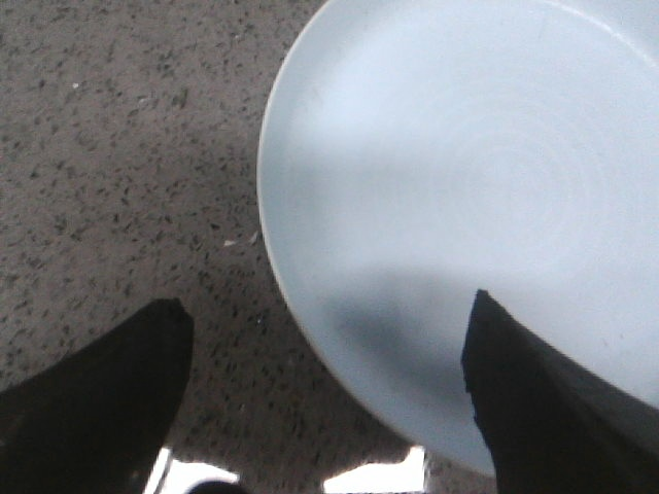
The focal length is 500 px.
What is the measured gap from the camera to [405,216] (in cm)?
18.4

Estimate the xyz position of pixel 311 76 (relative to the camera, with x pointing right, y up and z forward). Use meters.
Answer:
(-0.007, 0.052, 0.177)

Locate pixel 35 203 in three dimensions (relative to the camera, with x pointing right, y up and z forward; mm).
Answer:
(-101, 7, 175)

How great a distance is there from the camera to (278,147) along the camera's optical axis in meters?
0.169

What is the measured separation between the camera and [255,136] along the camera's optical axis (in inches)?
7.41

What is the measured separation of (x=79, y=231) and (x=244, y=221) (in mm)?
56

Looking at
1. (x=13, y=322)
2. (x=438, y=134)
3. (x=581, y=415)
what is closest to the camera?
(x=581, y=415)

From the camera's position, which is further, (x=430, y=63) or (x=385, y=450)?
(x=430, y=63)

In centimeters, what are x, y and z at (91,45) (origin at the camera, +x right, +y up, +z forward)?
(-9.0, 6.7, 19.1)

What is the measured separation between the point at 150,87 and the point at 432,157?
4.27 inches

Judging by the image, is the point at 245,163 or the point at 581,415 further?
the point at 245,163

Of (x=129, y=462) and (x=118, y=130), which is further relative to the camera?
(x=118, y=130)

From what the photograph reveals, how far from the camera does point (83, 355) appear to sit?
8.5 cm

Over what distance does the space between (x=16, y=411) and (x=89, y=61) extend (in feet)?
0.514

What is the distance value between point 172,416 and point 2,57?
15.9 cm

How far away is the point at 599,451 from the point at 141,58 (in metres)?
0.188

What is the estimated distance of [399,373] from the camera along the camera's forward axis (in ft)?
0.553

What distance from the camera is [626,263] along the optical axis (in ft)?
0.615

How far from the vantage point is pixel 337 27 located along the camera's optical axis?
7.10 inches

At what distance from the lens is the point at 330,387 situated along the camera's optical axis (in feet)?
0.558

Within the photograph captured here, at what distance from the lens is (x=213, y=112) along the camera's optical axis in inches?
7.44

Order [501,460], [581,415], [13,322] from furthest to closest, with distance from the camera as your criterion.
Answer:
[13,322]
[501,460]
[581,415]

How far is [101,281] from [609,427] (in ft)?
0.504
